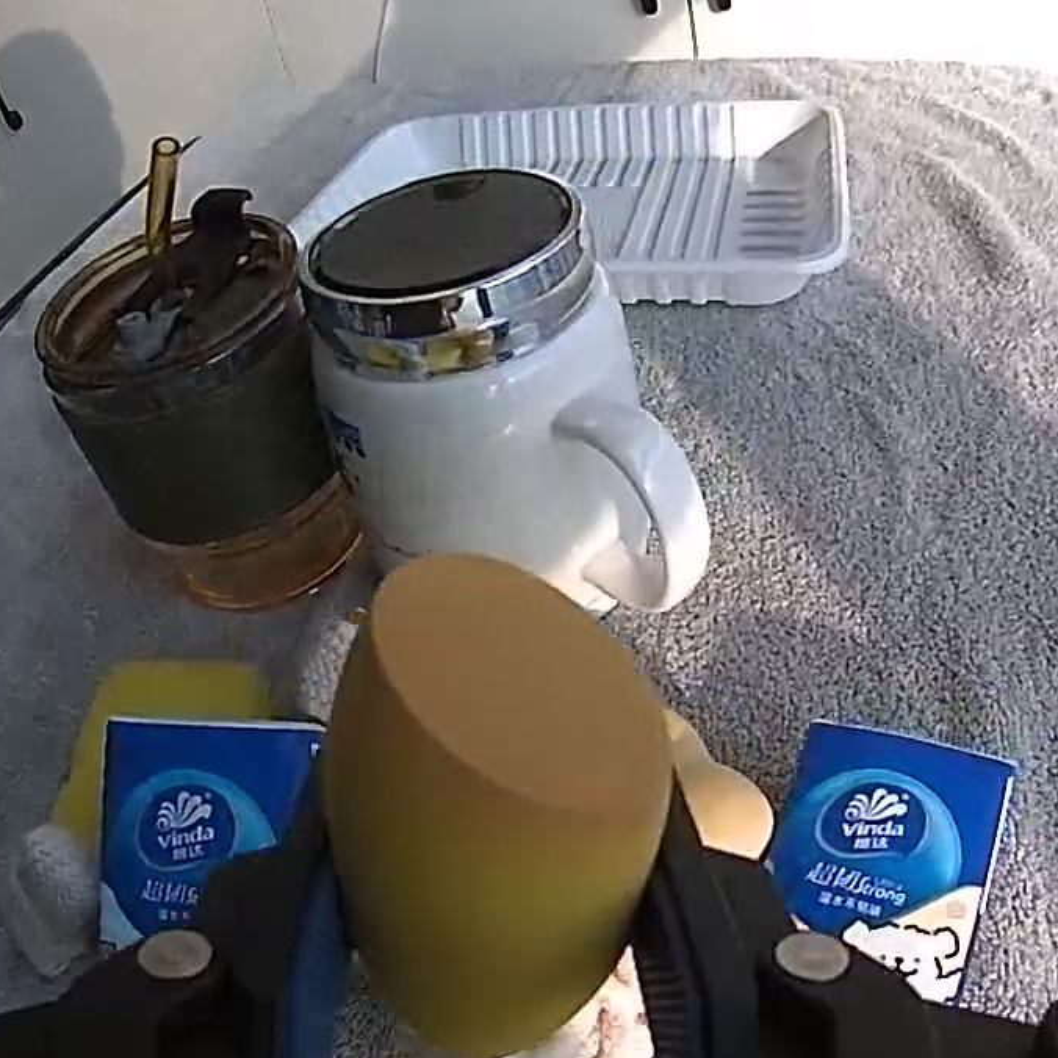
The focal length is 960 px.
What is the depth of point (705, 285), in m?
0.39
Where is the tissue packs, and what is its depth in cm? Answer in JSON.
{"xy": [892, 842], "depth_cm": 19.2}
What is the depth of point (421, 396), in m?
0.23
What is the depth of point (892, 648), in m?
0.26
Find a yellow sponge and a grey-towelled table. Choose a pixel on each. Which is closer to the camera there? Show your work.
Yellow sponge: at (493, 795), depth ≈ 8.4 cm
Grey-towelled table: at (1033, 451), depth ≈ 30.3 cm
Compare the depths: 8.4 < 30.3
Closer: yellow sponge
